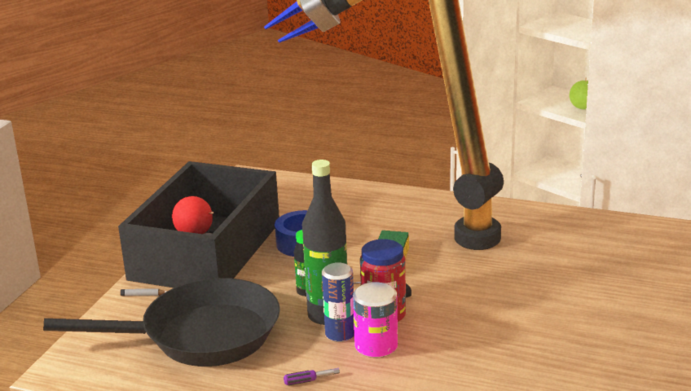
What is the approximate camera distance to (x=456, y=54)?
6.664 ft

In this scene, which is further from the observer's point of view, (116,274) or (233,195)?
(116,274)

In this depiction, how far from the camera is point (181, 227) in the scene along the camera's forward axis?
82.22 inches

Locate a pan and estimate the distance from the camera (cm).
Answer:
[197, 321], 196.0 cm

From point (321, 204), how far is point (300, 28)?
0.600m

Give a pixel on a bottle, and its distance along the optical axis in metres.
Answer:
(321, 239), 1.863 metres

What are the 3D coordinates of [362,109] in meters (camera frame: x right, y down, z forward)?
(0.074, -0.383, 4.838)

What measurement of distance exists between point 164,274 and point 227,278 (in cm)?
13.9

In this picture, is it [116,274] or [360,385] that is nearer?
[360,385]

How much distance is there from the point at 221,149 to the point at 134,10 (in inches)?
45.76

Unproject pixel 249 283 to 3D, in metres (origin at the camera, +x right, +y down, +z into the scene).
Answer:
(-0.176, 0.161, 1.996)

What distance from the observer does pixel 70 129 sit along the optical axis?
475.0 centimetres

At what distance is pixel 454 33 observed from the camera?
2019mm

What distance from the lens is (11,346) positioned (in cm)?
326.1

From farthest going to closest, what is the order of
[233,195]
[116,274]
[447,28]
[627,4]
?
1. [116,274]
2. [627,4]
3. [233,195]
4. [447,28]

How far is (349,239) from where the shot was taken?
2222mm

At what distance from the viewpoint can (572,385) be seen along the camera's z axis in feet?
5.767

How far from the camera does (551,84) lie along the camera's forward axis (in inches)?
123.89

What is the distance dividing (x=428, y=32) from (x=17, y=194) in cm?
232.9
